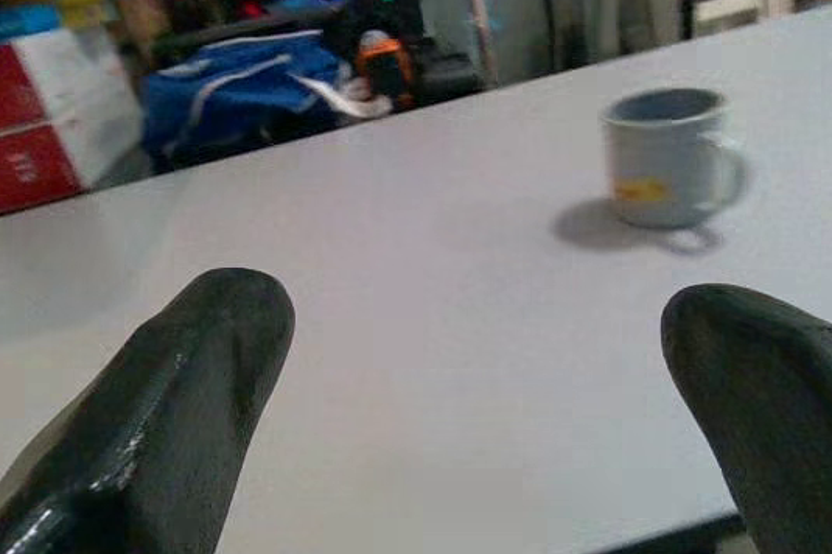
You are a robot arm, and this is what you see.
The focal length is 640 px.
From the image, the width of the mug at (666, 156) is estimated at 8.6 centimeters.
In camera coordinates, the mug at (666, 156) has a depth of 38.6 centimeters.
